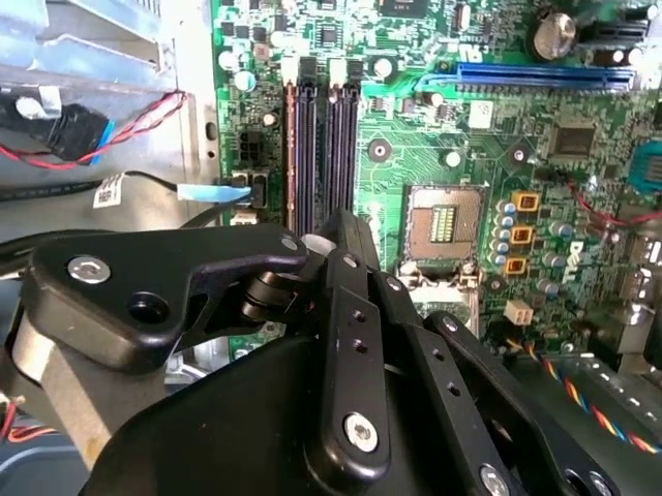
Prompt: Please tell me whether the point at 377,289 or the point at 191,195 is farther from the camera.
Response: the point at 191,195

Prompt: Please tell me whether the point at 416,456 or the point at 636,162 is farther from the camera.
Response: the point at 636,162

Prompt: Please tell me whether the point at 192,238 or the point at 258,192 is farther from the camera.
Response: the point at 258,192

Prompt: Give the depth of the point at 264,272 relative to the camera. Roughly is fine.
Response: 10 cm

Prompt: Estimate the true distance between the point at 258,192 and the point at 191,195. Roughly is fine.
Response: 3 cm

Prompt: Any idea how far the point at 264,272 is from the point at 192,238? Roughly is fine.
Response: 2 cm

